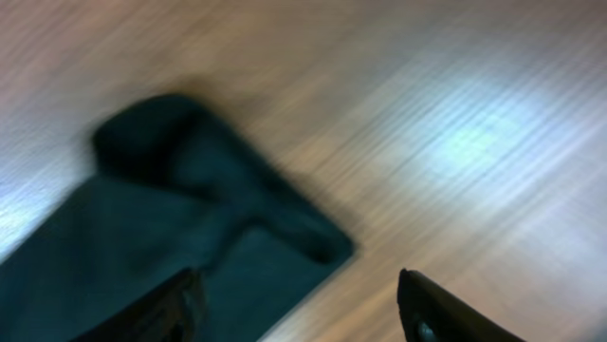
Horizontally, the black fabric near (184, 203) is offset from the gripper to the left.
Measured along the approach axis, the fingertips are short of the black fabric near (184, 203) by 8 centimetres.
